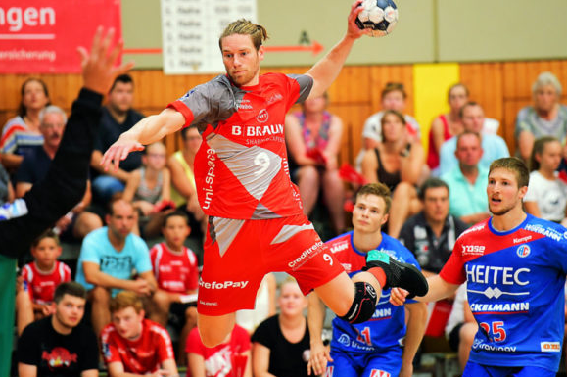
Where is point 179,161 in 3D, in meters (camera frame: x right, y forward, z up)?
(-1.25, 18.98, 0.33)

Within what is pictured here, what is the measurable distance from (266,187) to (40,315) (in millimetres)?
6640

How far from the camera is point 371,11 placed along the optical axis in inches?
419

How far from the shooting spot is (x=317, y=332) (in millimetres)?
11891

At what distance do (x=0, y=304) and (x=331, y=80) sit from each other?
4137 millimetres

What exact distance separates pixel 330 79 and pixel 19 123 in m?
8.97

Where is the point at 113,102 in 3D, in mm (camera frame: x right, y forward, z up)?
(-2083, 19219, 1054)

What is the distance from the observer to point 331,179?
61.9 feet

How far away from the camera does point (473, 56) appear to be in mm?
22747

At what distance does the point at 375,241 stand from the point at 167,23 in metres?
10.00

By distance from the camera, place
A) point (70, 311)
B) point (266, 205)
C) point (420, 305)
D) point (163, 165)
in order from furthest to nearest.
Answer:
1. point (163, 165)
2. point (70, 311)
3. point (420, 305)
4. point (266, 205)

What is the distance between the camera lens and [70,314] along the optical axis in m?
14.4

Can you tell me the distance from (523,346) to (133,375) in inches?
190

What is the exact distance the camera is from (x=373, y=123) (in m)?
19.9

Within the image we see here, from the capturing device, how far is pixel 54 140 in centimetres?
1783

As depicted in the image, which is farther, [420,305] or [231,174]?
[420,305]

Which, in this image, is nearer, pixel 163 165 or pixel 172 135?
pixel 163 165

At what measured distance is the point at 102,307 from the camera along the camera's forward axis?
15979 millimetres

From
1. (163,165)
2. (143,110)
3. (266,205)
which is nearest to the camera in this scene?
(266,205)

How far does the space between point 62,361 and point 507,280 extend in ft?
17.0

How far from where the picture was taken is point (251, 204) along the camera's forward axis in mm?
9781

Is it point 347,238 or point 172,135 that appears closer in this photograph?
point 347,238

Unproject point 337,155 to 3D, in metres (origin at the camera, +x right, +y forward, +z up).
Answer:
(0.77, 22.36, 0.47)
